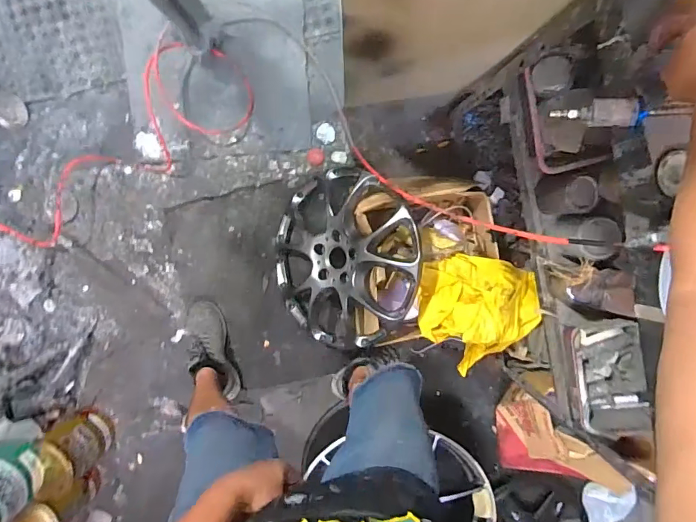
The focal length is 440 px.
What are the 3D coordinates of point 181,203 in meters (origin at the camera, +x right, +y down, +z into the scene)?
(-0.503, -0.174, 1.331)

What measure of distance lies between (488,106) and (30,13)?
136.5 cm

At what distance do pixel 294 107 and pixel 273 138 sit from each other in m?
0.110

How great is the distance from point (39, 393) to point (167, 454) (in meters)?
0.424

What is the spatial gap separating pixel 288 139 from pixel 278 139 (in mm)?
29

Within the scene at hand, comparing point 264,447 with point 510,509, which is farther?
point 510,509

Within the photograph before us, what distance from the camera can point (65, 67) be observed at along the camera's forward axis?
1293 millimetres

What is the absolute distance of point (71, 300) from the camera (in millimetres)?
1356

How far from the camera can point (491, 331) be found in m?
1.132

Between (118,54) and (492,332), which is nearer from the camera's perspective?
(492,332)

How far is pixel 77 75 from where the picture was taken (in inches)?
51.04

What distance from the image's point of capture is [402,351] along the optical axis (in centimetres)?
138.2

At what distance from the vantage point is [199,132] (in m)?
1.270

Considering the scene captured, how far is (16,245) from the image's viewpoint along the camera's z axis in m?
1.330

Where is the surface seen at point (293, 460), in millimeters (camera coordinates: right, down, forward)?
(-166, 613, 1356)

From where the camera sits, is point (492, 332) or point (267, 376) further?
point (267, 376)

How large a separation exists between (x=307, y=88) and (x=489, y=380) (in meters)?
1.046

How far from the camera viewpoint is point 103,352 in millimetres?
1350

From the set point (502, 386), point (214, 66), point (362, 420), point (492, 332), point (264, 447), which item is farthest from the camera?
point (502, 386)

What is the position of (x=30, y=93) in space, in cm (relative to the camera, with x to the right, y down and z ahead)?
(-93.4, -49.1, 129.5)

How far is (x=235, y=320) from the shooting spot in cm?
135.3

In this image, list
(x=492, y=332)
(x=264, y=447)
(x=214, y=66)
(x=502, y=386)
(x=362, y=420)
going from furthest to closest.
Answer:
1. (x=502, y=386)
2. (x=214, y=66)
3. (x=492, y=332)
4. (x=264, y=447)
5. (x=362, y=420)

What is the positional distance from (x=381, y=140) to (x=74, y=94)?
91.3cm
